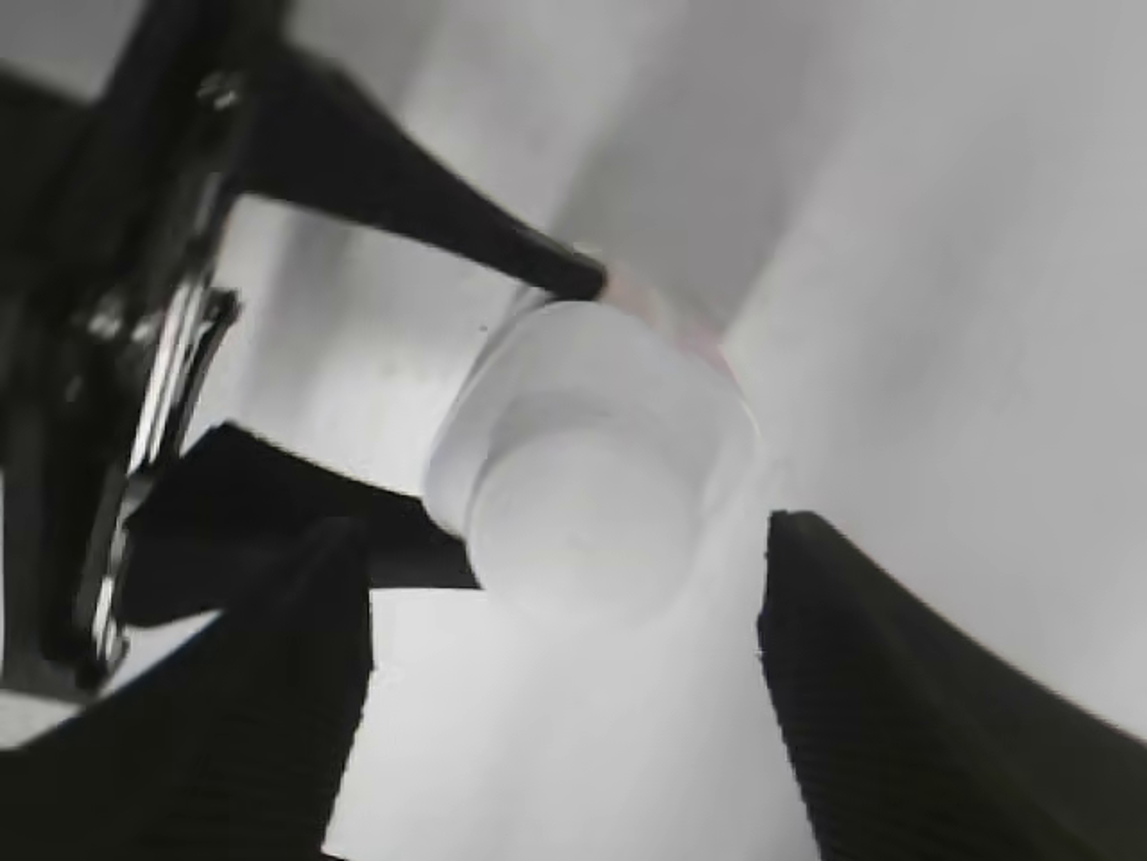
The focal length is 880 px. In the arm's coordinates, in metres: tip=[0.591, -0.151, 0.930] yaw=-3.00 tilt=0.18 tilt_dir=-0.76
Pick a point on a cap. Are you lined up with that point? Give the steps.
Cap: pixel (585, 501)
Spot straight below the gripper: (582, 513)
Offset right in the image ~ 0.000 m
Offset up in the image ~ 0.003 m
Image right, in the arm's axes = (cos(yaw), sin(yaw)) = (cos(-3.00), sin(-3.00)) = (-0.990, -0.141)
Image up, in the arm's axes = (-sin(yaw), cos(yaw)) = (0.141, -0.990)
Move = offset right * image right + offset up * image up = 0.000 * (-0.990, -0.141) + 0.003 * (0.141, -0.990) = (0.000, -0.003) m
New position = tip + move = (0.591, -0.151) + (0.000, -0.003) = (0.591, -0.154) m
Length of the move = sqrt(0.000**2 + (-0.003)**2) = 0.003 m
Lined up (within 0.02 m)? 0.003 < 0.02, so yes
